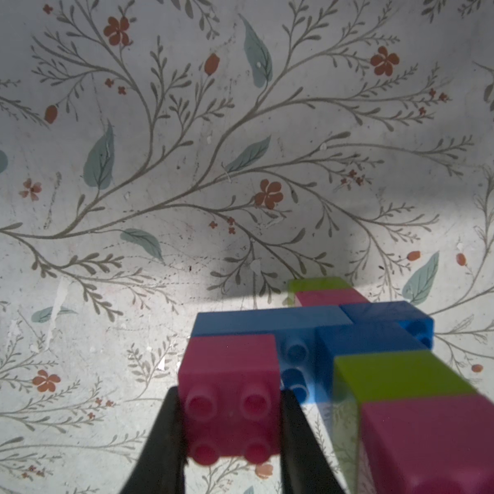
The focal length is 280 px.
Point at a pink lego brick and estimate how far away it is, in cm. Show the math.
Pixel: (229, 371)
Edges: (180, 401), (279, 398)
Span in pixels = √((279 - 180)² + (401 - 398)²) = 99 px
True span ≈ 2.9 cm
Depth = focal length × true span / span in pixels = 280 × 2.9 / 99 = 8.2 cm
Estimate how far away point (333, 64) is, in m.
0.148
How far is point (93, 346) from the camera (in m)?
0.160
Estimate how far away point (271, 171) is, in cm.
15.4
